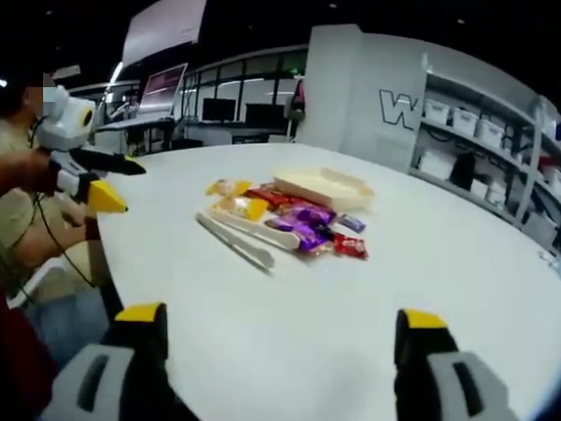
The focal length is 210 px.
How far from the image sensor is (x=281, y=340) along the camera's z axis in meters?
0.12

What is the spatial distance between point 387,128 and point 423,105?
2.428ft

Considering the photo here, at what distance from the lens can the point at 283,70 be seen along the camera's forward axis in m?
3.09

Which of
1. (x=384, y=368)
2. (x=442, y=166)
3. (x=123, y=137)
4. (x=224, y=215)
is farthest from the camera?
(x=442, y=166)

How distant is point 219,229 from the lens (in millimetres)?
225

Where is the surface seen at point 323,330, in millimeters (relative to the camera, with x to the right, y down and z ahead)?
(32, 90, 133)

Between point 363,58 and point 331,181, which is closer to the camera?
point 331,181

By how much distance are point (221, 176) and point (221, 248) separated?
0.26m

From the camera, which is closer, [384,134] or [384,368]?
[384,368]

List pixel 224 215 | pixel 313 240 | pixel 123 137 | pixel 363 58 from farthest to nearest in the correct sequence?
1. pixel 363 58
2. pixel 123 137
3. pixel 224 215
4. pixel 313 240

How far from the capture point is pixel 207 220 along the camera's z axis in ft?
0.79

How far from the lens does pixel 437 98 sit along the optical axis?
1628 mm

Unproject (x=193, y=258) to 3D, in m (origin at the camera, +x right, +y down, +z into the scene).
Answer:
(-0.086, 0.048, 0.186)

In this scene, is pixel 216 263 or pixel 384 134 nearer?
pixel 216 263

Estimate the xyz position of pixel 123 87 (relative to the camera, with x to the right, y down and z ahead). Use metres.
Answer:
(-3.688, -2.942, 3.123)

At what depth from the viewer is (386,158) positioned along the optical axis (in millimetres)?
2338

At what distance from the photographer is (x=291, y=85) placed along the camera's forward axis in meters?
3.13

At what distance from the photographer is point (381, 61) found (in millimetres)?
1916

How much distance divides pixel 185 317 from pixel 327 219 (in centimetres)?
20.4

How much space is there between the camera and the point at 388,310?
0.495 ft

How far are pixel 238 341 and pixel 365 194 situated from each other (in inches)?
14.04

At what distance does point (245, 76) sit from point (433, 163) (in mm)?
3659

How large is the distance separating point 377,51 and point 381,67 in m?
0.26
